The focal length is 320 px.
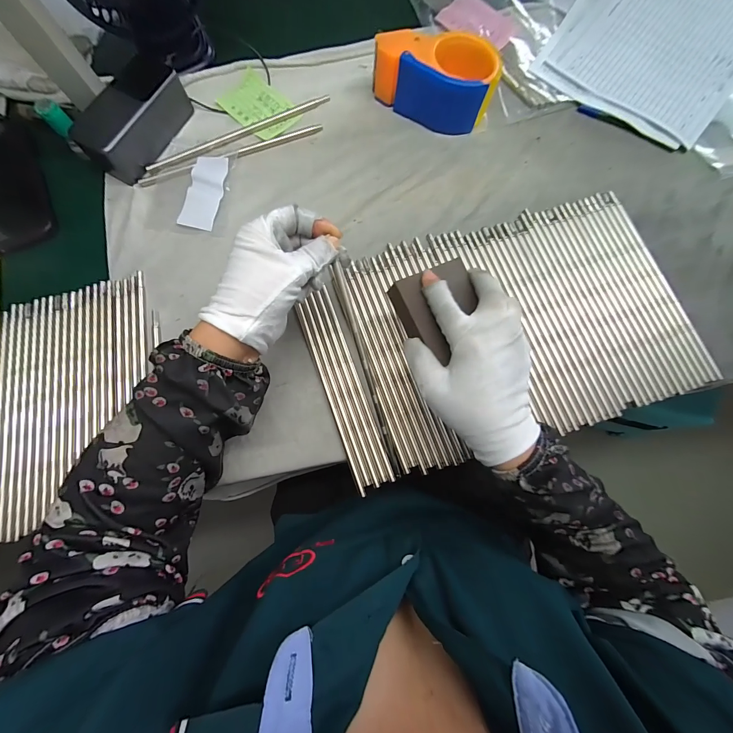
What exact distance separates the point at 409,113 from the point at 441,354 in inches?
13.47

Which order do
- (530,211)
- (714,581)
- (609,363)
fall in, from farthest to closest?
(714,581)
(530,211)
(609,363)

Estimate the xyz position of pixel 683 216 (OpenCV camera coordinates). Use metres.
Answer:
(0.372, -0.176, 0.382)

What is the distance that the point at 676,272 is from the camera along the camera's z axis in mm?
373

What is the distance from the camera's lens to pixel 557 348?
0.345 metres

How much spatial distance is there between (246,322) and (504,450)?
206 millimetres

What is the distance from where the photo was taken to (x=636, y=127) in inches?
15.92

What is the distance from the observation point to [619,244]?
36.7 centimetres

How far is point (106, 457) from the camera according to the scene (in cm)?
20.9

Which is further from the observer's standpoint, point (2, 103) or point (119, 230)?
point (2, 103)

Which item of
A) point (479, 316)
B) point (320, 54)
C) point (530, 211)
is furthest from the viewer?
point (320, 54)

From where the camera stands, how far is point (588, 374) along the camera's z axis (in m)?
0.339

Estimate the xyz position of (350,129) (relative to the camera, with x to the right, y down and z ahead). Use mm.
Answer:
(-20, -297, 407)

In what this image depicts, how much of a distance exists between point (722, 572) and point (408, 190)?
5.551ft

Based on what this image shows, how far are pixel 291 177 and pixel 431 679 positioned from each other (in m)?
0.468

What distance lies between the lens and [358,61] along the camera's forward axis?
1.408 ft

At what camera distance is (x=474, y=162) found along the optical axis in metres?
0.398

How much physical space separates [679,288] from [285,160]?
0.484m

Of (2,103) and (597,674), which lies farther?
(2,103)

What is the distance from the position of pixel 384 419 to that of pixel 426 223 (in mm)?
232

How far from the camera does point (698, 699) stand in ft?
0.529

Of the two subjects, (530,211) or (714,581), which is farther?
(714,581)

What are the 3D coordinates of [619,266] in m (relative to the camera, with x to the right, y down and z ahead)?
(0.282, -0.111, 0.362)
